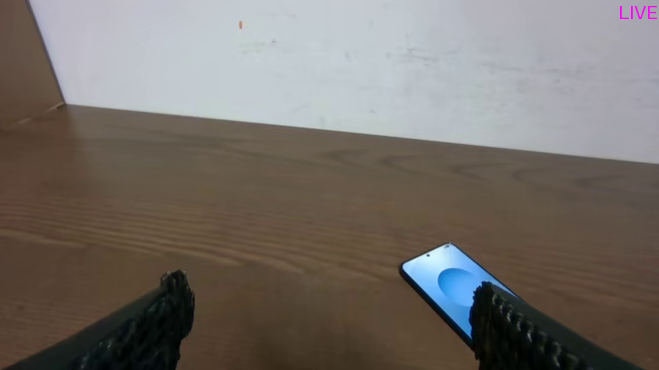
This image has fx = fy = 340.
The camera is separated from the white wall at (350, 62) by 55.2 cm.
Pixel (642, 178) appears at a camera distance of 55.0 cm.
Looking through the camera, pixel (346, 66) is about 55.6 cm away.
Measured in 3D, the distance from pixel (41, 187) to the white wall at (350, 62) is 46.1 cm.
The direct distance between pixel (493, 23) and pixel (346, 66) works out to 23.5 cm.
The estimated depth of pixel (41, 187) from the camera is 40.2 cm.
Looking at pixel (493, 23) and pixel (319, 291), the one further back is pixel (493, 23).
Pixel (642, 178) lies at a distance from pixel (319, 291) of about 59.2 cm.
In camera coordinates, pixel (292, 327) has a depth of 26.8 cm.
